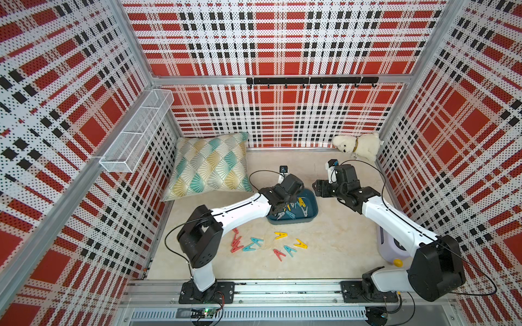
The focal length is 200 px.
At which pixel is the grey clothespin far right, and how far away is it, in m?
(305, 212), 0.954 m
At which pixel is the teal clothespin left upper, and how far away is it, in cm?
(256, 240), 88.0 cm
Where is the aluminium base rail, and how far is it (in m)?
(140, 301), 0.741 m
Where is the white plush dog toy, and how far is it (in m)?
(367, 146), 1.158 m
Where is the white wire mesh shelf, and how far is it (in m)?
(124, 154), 0.701 m
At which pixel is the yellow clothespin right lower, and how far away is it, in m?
(300, 243), 0.869 m
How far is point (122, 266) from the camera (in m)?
0.747
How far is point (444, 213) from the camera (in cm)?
77.9
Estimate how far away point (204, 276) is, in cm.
58.7
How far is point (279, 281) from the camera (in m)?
0.785
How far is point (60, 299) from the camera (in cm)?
53.2
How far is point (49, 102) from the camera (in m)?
0.512
